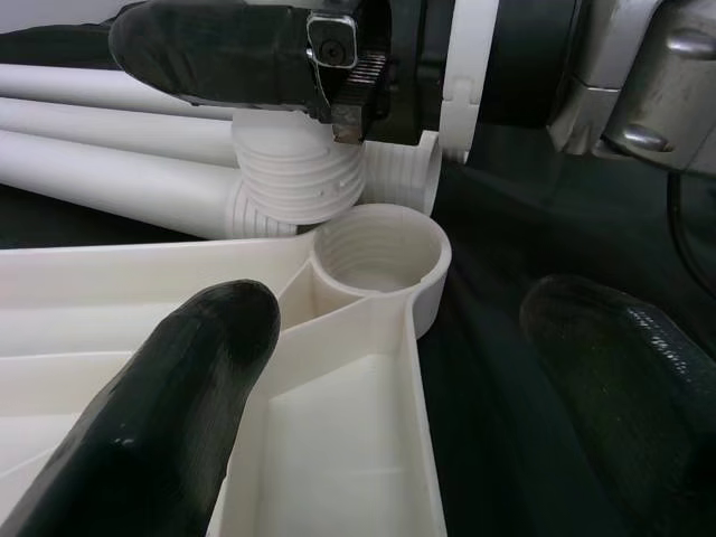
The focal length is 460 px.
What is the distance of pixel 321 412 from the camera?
16.8cm

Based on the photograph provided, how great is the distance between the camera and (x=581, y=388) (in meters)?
0.080

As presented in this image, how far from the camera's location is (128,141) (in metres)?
0.257

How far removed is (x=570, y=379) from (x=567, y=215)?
20.3 centimetres

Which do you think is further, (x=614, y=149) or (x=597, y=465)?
(x=614, y=149)

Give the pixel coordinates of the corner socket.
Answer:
(380, 252)

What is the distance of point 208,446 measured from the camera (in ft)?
0.218

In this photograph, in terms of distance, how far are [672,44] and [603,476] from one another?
0.303 ft

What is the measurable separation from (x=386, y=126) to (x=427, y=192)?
85mm

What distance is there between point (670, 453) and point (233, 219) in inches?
7.36

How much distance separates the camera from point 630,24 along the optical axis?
0.100 meters

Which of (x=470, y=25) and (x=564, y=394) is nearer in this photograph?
(x=564, y=394)

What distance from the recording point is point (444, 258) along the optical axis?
18.0 cm

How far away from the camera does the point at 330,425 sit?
0.538 feet

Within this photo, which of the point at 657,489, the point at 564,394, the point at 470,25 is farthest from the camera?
the point at 470,25

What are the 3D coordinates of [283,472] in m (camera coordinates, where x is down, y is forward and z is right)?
(0.070, 0.154, -0.026)

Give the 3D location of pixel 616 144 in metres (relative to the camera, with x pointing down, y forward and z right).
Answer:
(-0.033, 0.121, 0.069)

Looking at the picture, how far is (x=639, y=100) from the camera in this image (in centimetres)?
11.0
